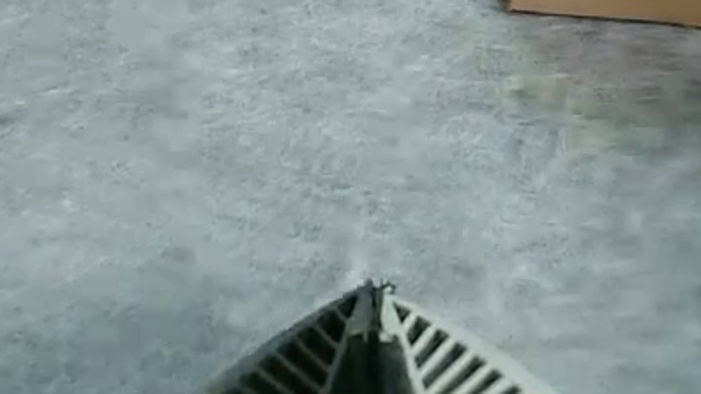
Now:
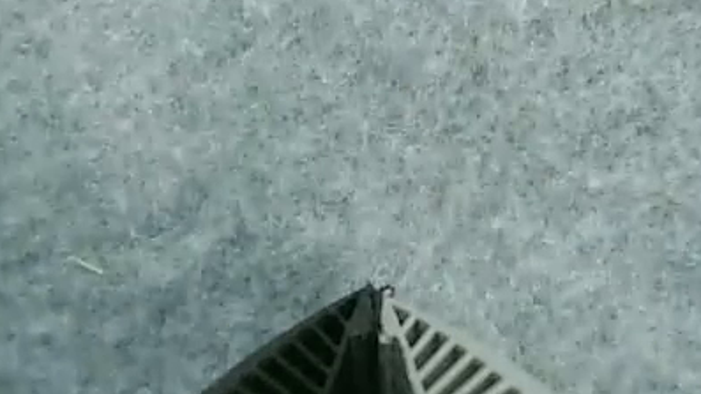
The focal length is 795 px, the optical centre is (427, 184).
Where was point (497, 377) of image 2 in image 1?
on the gripper
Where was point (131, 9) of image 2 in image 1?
[116, 311]
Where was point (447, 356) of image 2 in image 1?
on the gripper
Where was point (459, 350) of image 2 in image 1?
on the gripper
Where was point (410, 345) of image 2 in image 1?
on the gripper
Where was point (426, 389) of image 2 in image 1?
on the gripper
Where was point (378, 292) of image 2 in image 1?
on the gripper
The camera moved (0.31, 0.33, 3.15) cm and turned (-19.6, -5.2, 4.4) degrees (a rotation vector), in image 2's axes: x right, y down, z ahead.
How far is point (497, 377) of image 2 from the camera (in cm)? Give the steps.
Same point in image 1: it moves with the camera, so can't triangulate
Depth: about 10.5 cm
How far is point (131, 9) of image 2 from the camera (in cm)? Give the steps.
Same point in image 1: (116, 311)
Lens distortion: small
Corrected for the turn = (116, 311) rotated by (19.6, 5.2, -4.4) degrees = (197, 57)
Disparity in x = 197 - 131 = 66 px
Pixels from centre = 197 - 427 = -230 px
Depth = (focal length * move right - pixels from centre * move ahead) / disparity = (795 * 0.31 - (-230) * 3.15) / 66 = (246.45 - (-724.5)) / 66 = 970.95 / 66 = 14.7 cm
